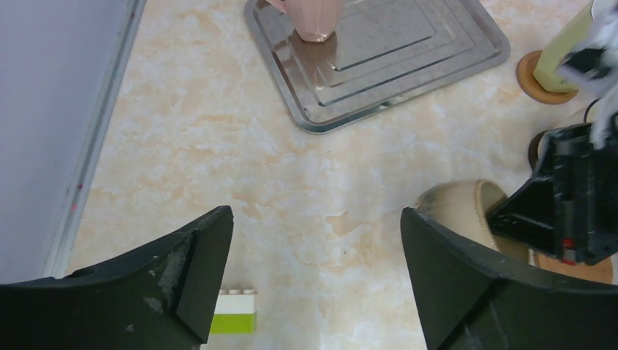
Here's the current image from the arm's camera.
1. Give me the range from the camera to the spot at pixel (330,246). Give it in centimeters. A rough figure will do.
38
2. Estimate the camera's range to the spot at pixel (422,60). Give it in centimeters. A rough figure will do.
47
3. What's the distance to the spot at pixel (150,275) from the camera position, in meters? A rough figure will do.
0.08
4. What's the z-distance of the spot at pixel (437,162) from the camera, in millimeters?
420
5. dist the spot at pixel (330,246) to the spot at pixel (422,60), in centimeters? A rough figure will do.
31
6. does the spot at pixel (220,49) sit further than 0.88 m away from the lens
No
